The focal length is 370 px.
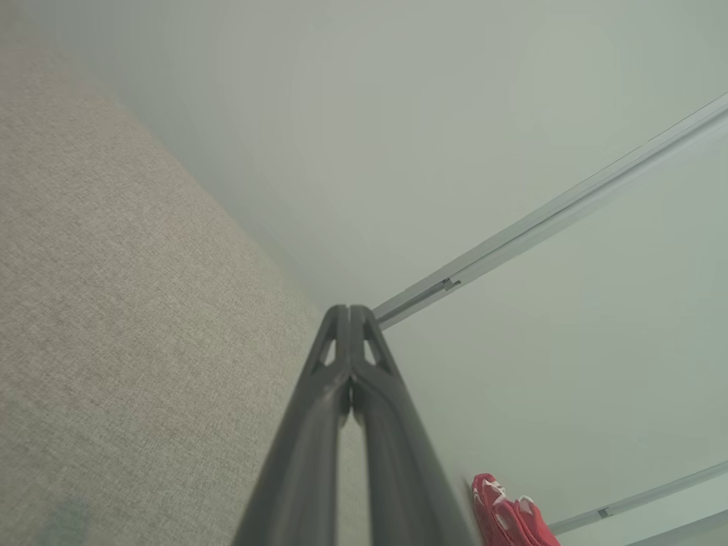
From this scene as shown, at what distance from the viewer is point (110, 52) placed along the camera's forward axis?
546 millimetres

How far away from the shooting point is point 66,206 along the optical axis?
213mm

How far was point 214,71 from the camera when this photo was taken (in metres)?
0.57

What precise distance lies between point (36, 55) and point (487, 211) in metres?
0.64

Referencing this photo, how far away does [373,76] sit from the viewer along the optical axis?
1.915 ft

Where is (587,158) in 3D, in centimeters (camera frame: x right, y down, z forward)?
(39.0, -20.0, 65.6)

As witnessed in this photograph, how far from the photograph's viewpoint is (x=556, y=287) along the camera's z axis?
0.78 metres

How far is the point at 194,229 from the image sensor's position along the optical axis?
31.5 cm

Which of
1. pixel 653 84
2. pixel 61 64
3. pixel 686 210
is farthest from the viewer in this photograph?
pixel 686 210

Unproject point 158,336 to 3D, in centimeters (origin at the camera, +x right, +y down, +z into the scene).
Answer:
(-12.1, 3.7, 21.3)

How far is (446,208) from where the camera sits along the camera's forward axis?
68.8 centimetres

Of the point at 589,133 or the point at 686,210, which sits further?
the point at 686,210

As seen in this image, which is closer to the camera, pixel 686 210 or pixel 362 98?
pixel 362 98

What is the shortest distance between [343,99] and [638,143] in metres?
0.51

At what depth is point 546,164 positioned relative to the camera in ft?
2.16

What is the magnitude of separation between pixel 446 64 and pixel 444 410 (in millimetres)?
761

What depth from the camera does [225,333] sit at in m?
0.26

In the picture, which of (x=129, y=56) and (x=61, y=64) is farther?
(x=129, y=56)

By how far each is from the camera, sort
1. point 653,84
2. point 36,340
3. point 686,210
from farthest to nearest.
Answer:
point 686,210
point 653,84
point 36,340

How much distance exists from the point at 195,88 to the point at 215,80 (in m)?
0.04

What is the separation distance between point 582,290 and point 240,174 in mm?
718

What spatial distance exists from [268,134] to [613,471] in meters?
1.28

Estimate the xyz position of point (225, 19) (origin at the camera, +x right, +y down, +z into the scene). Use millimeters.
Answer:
(-201, -369, 538)
